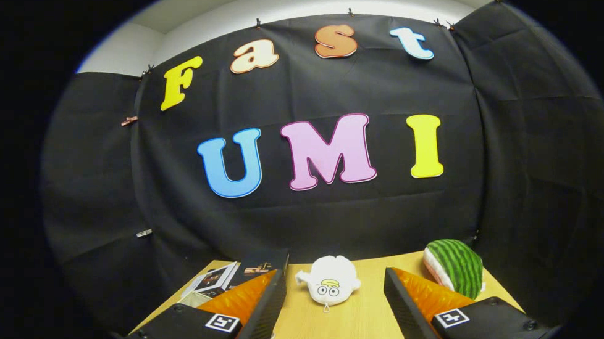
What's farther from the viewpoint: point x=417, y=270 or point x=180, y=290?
point x=180, y=290
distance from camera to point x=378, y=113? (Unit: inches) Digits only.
30.8
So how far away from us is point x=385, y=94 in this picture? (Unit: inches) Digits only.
30.3
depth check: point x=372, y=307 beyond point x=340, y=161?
No.
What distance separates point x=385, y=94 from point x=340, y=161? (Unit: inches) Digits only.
15.4
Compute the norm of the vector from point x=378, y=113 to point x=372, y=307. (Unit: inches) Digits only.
32.1
